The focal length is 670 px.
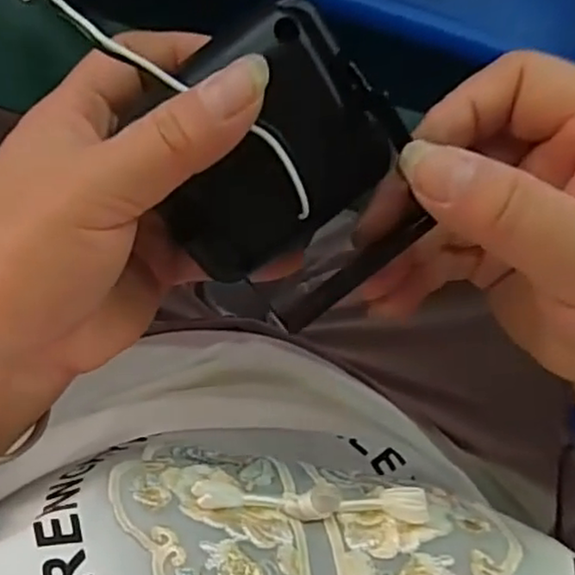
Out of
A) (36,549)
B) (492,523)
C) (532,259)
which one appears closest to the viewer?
(36,549)

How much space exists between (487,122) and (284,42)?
0.213 feet

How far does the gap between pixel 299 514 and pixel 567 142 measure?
5.26 inches

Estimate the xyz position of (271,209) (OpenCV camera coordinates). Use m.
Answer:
(-0.007, -0.023, 0.215)

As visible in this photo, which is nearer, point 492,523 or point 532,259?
point 532,259

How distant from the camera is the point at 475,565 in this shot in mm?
209

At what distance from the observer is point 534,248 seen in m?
0.195

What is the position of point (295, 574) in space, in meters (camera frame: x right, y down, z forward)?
(0.002, 0.087, 0.196)

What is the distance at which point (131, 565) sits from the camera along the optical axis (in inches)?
6.87

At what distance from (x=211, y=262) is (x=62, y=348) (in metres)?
0.057

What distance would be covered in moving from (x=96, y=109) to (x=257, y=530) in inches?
5.53

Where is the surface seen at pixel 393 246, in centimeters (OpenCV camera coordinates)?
(3.2, -1.2, 23.2)

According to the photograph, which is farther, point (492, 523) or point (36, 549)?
point (492, 523)

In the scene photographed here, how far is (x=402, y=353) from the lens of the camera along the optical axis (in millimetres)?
571

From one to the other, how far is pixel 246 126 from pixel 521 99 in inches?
3.20

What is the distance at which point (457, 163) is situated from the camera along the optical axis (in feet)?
0.654

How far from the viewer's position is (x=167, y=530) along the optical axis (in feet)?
0.619

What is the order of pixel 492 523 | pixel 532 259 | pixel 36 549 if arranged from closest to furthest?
pixel 36 549 < pixel 532 259 < pixel 492 523

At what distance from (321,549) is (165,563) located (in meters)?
0.053

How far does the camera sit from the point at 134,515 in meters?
0.190

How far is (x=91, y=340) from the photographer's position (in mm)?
206

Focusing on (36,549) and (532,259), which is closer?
(36,549)

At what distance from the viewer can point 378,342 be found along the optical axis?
58.3 cm
